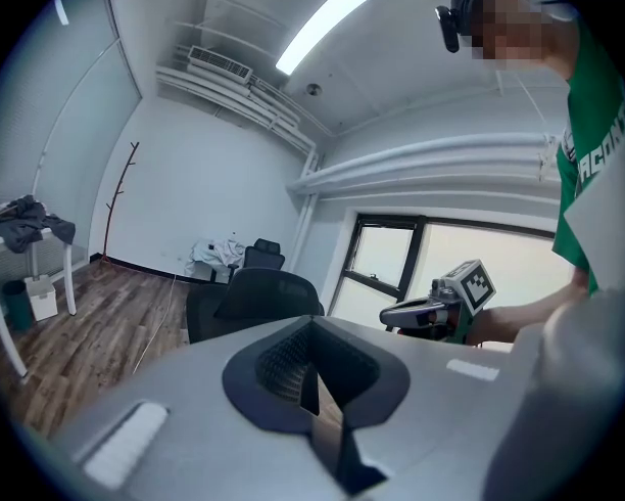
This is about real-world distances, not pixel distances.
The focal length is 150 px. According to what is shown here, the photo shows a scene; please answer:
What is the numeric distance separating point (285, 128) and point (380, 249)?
226.0 centimetres

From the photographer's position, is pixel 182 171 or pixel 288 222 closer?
pixel 182 171

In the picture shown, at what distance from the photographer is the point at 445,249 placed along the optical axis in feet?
4.317

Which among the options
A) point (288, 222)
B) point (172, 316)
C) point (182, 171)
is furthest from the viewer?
point (288, 222)

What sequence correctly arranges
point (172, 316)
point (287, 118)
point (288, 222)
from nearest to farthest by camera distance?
point (172, 316) → point (287, 118) → point (288, 222)

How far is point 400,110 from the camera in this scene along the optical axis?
1.411m

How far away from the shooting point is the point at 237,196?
2118 mm

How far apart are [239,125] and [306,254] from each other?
2.423 meters

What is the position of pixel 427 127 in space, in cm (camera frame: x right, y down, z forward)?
(125.7, -130.8, 114.8)

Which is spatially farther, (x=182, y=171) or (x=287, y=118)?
(x=287, y=118)

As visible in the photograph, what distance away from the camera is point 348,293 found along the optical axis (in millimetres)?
2134

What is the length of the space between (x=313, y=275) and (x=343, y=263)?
0.492 metres

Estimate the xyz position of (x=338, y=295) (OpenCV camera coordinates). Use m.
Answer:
(0.388, 0.680, 2.244)

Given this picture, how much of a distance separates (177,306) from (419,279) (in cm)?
271.7

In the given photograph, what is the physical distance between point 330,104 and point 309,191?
143.4cm

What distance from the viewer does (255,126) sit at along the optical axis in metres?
2.031

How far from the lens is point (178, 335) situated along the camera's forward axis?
1.014 metres

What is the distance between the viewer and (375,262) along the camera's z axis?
1.958 meters

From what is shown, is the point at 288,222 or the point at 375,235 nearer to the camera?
the point at 375,235

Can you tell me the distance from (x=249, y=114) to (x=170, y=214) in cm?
183.0

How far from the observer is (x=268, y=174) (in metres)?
2.325

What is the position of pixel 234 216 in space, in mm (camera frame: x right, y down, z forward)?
(-1183, -512, 2140)

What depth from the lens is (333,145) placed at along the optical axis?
242.1 cm
